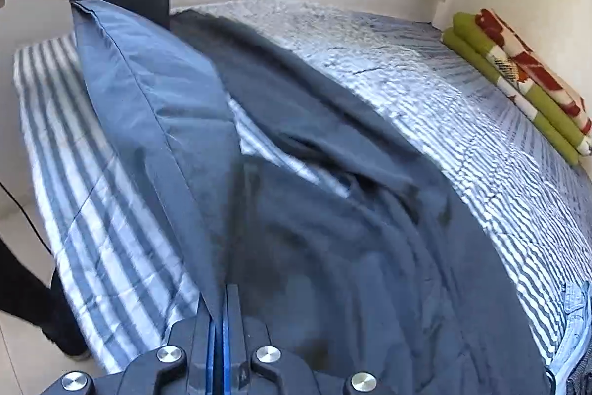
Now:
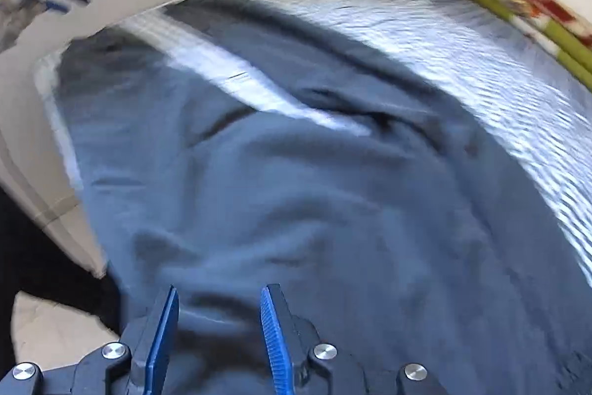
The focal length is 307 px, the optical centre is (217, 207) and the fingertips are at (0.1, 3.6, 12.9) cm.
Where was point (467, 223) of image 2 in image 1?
[433, 296]
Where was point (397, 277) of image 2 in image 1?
[364, 341]
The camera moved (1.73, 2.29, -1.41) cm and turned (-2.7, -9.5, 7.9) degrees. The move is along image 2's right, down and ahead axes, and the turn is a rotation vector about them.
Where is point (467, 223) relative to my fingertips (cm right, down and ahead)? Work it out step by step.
Match in image 1: (433, 296)
Lens distortion: too large to triangulate
Depth ≈ 17.8 cm
Right of the camera ≈ 19.4 cm
Down from the camera ≈ 1.2 cm
From the fingertips = (right, down, depth) - fingertips = (19.4, 1.2, 17.8) - (0.1, 3.6, 12.9) = (19.3, -2.4, 4.9) cm
Would the fingertips close on that exact spot? no
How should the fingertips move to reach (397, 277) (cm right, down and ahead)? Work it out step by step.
Match in image 1: (364, 341)
Lens distortion: large, but it mostly cancels out here
Without the rotation = (364, 341) rotated by (2.7, 9.5, -7.9) degrees = (447, 310)
Shift in x = 447 - 397 = 50 px
Pixels from centre = 447 - 217 = 230 px
Depth = (focal length × move right - pixels from centre × move ahead) / shift = (307 × 1.73 - 230 × (-1.41)) / 50 = (531.11 - (-324.3)) / 50 = 855.41 / 50 = 17.1 cm
Right of the camera ≈ 11.8 cm
Down from the camera ≈ 4.6 cm
From the fingertips = (right, down, depth) - fingertips = (11.8, 4.6, 17.1) - (0.1, 3.6, 12.9) = (11.7, 1.0, 4.2) cm
Would the fingertips close on that exact spot? no
